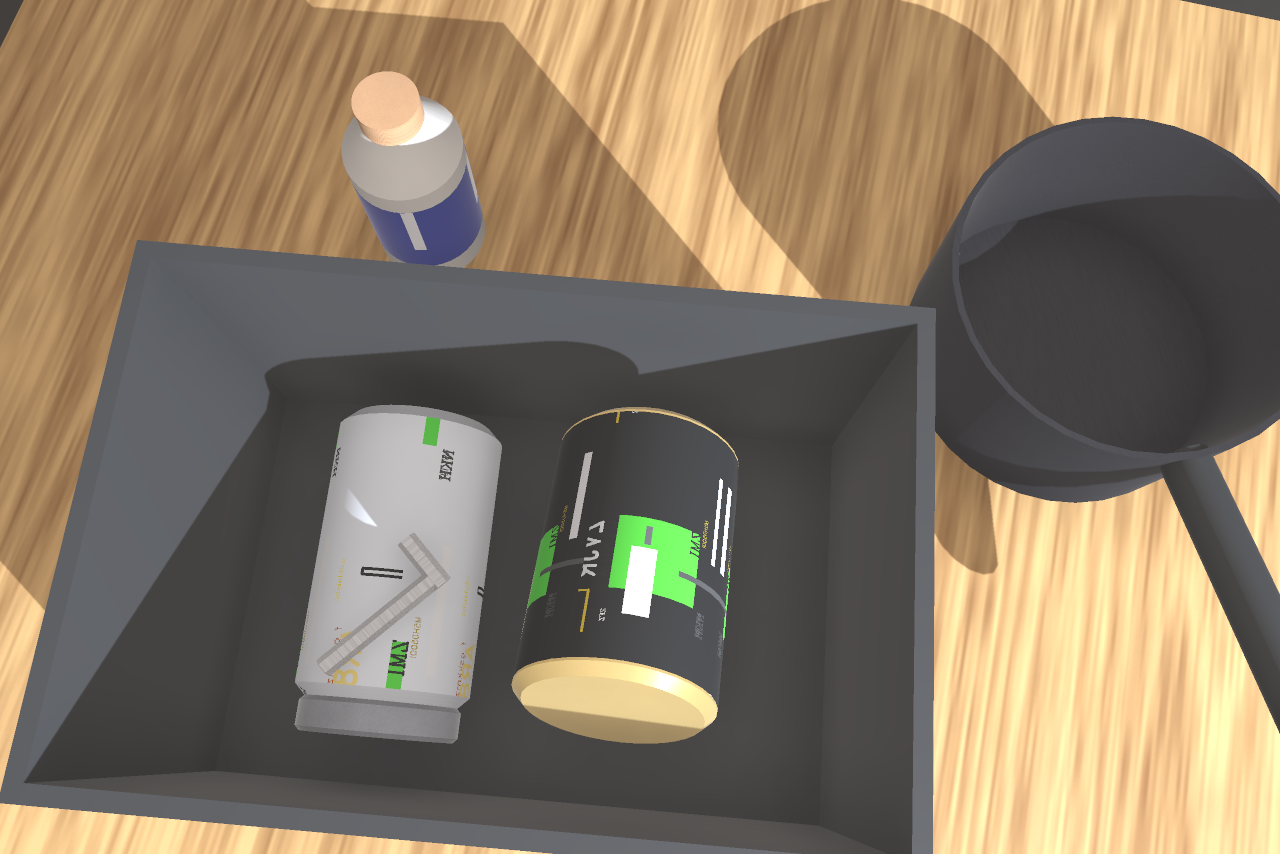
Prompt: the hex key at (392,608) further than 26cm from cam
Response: Yes.

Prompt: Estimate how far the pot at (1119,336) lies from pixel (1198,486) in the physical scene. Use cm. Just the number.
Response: 14.1

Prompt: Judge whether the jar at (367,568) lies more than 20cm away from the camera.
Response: Yes.

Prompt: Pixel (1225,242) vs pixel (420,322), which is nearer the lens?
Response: pixel (420,322)

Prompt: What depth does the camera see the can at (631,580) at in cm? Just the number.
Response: 36.3

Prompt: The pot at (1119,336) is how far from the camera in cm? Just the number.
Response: 57.0

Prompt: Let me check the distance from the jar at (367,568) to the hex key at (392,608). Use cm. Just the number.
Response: 2.3

